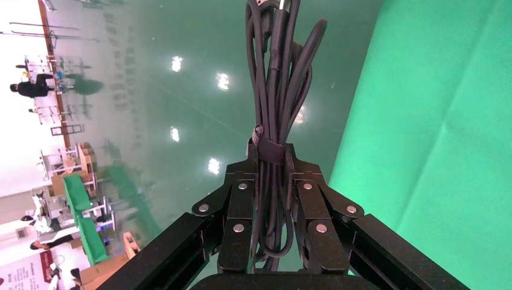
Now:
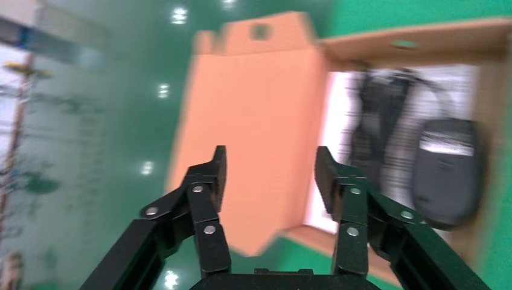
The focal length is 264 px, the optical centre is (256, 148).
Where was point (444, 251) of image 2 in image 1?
on the gripper
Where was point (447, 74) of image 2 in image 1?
out of view
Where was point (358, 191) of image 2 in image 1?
on the gripper
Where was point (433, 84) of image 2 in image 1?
out of view
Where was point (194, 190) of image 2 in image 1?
on the gripper
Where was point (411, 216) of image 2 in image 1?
on the gripper
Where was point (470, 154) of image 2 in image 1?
out of view
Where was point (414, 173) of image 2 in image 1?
out of view
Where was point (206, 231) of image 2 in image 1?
on the gripper
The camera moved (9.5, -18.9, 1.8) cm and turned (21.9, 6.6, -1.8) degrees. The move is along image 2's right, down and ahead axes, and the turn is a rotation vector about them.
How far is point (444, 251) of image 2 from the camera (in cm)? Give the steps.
In image 1: it moves with the camera, so can't triangulate
Depth ≈ 8.8 cm
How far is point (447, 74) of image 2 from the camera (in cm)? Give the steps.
In image 1: out of view, so can't triangulate
Depth ≈ 25.0 cm
